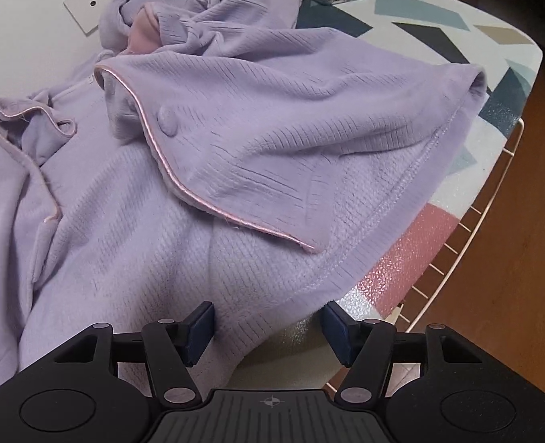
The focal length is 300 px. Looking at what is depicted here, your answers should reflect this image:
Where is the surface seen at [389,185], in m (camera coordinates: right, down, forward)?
(0.073, -0.023, 0.176)

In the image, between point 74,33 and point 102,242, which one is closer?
point 102,242

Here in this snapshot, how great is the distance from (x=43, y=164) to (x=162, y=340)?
12.08 inches

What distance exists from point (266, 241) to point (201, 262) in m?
0.038

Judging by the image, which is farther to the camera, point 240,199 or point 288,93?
point 288,93

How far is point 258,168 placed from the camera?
0.545 feet

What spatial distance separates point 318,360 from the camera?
131 mm

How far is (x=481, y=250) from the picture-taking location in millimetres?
808

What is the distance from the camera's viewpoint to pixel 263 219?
6.42 inches

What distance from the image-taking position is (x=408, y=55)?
21.2 cm

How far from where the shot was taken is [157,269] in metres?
0.157

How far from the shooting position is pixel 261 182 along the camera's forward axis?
166 mm

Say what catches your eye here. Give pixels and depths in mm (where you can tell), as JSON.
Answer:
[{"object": "white wire rack", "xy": [458, 259]}, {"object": "lilac fleece garment", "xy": [242, 125], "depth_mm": 184}, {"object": "wooden floor", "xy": [523, 278], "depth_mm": 723}, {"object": "round table", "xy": [495, 31]}]

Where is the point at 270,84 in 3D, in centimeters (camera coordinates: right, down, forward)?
(-0.1, -10.0, 20.3)

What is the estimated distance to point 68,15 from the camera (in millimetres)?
337

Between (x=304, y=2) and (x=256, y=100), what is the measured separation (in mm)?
224

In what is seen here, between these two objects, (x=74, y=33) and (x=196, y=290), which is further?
(x=74, y=33)
